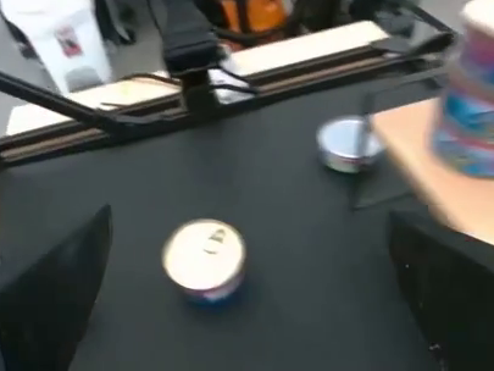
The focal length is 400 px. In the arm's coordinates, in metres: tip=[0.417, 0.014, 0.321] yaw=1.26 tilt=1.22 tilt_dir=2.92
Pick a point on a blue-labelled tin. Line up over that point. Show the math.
Blue-labelled tin: pixel (483, 159)
Where the gripper would land: below the image
Gap right in the image ≈ 0.166 m
Gap up in the image ≈ 0.155 m
Image right, in the arm's axes = (cos(yaw), sin(yaw)) = (cos(1.26), sin(1.26)) = (0.306, 0.952)
Image up, in the arm's axes = (-sin(yaw), cos(yaw)) = (-0.952, 0.306)
Move = gap right × image right + gap up × image up = 0.166 × (0.306, 0.952) + 0.155 × (-0.952, 0.306) = (-0.097, 0.205) m
Goal = tip + move = (0.417, 0.014) + (-0.097, 0.205) = (0.320, 0.219) m
Length of the move = √((-0.097)² + 0.205²) = 0.227 m
Lined up already (within 0.02 m)? 0.227 ≥ 0.02, so no
